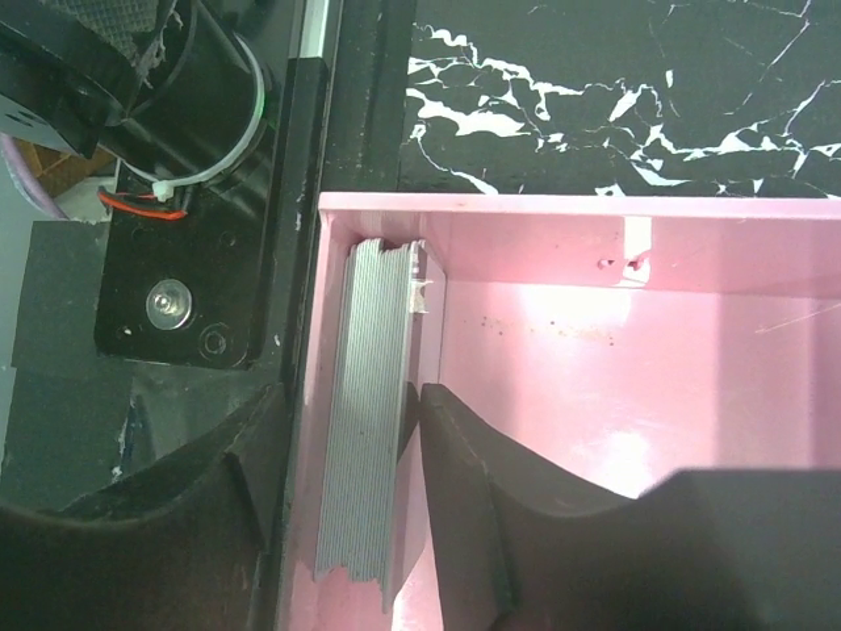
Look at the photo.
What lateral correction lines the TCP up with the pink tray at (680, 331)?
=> 0.111 m to the right
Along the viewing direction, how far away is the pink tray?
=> 0.181 m
